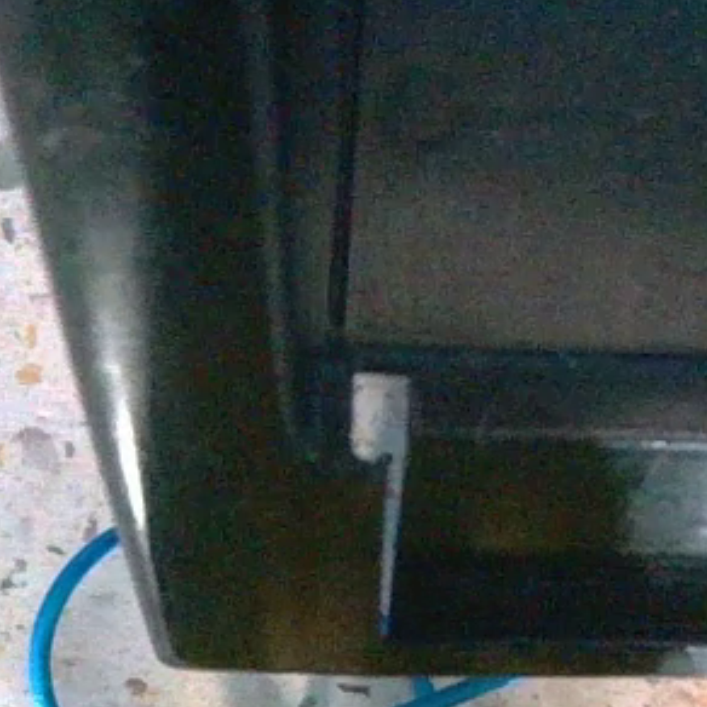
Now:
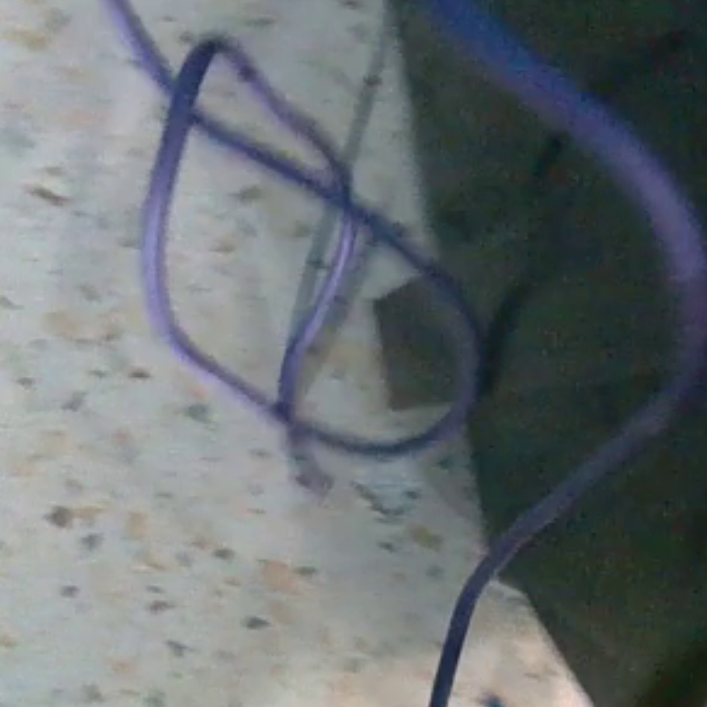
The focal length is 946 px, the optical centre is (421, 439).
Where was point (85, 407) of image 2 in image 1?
hidden
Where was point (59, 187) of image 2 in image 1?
hidden
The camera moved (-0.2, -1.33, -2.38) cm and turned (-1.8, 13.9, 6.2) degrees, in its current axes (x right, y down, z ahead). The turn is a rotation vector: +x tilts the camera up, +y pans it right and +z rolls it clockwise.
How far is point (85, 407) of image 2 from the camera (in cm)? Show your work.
Same point in image 1: hidden, so can't triangulate
Depth: about 11.0 cm
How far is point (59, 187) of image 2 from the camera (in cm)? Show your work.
Same point in image 1: hidden, so can't triangulate
Depth: about 11.0 cm
